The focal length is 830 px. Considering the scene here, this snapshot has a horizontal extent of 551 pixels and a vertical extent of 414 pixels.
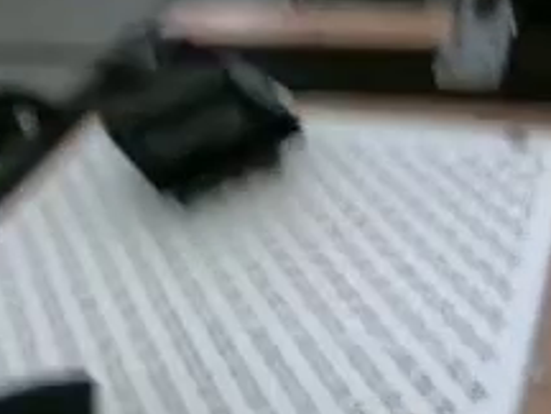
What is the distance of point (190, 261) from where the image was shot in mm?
315

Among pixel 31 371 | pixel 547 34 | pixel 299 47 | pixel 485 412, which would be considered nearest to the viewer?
pixel 485 412

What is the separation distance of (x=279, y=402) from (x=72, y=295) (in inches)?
3.85

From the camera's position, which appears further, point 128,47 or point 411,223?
point 128,47

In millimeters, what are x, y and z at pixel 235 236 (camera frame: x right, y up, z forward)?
(-14, -12, 324)

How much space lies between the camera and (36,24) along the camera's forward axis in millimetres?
3462

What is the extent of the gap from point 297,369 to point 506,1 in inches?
21.00

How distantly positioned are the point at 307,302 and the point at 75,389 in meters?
0.091

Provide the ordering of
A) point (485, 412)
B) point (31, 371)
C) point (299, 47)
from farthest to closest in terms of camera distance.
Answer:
point (299, 47) → point (31, 371) → point (485, 412)

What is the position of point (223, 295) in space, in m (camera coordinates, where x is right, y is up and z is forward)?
(-0.018, -0.032, 0.296)

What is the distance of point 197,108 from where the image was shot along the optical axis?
1.184ft

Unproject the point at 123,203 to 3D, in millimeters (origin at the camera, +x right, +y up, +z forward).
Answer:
(-60, 1, 352)

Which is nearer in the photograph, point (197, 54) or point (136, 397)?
point (136, 397)

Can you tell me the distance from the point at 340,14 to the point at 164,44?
169 millimetres

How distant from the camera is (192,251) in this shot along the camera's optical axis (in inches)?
12.61

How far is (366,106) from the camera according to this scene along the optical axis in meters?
0.667

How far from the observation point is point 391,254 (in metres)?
0.302

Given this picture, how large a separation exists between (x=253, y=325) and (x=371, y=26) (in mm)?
546

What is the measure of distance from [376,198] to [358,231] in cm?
2.4

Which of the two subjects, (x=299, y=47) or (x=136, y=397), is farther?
(x=299, y=47)

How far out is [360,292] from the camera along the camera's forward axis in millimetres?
287

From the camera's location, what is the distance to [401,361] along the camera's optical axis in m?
0.256

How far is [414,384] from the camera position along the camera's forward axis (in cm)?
24.7
